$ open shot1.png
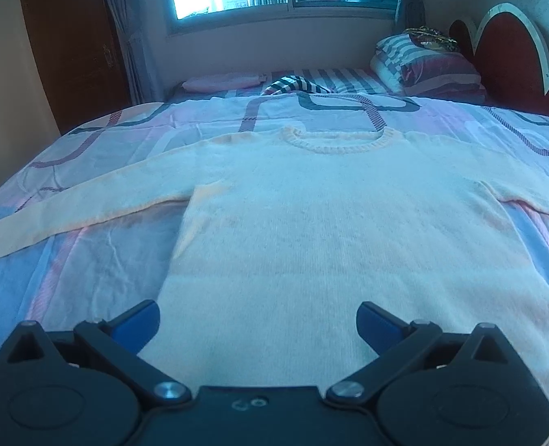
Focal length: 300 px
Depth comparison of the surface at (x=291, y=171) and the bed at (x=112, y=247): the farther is the surface at (x=291, y=171).
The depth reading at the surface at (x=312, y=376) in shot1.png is 178 millimetres.
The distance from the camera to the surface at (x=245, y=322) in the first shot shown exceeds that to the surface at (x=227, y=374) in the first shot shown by 33 millimetres.
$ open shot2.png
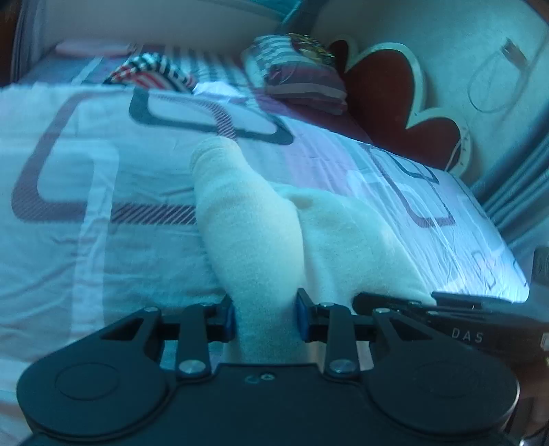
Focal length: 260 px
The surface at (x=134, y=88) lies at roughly 315 millimetres from the camera.
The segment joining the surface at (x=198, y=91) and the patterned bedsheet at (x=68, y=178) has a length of 843 millimetres.
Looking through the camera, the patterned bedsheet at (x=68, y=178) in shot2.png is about 187 millimetres away.
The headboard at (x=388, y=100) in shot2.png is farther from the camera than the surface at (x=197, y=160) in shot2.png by 1006 millimetres.
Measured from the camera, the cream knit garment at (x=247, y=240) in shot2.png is 156 millimetres away.
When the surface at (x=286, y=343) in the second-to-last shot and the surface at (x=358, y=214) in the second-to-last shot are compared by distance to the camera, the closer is the surface at (x=286, y=343) in the second-to-last shot.
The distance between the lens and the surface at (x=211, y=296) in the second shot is 186 millimetres.
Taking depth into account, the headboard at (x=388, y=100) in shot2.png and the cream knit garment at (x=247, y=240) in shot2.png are 1482 millimetres apart.
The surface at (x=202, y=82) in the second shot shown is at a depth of 1035 millimetres.
